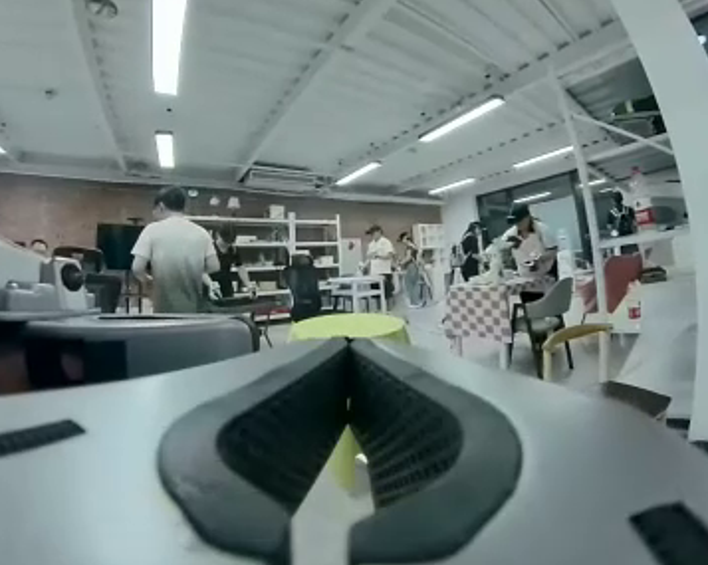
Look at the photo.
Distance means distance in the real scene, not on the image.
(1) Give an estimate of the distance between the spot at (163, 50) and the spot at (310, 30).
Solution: 1.16 metres
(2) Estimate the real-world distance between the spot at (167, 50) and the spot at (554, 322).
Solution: 3.45 metres
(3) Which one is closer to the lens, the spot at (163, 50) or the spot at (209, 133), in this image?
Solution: the spot at (163, 50)
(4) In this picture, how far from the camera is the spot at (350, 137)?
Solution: 3.95 metres
